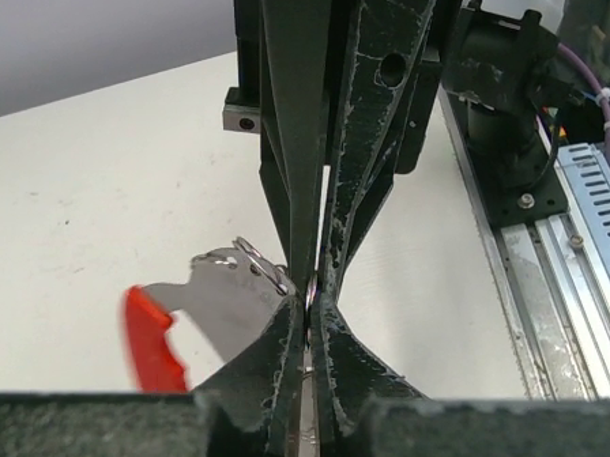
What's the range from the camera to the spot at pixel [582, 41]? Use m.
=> About 0.573 m
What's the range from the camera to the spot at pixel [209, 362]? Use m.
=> About 0.481 m
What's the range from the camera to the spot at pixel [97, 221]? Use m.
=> About 0.610 m
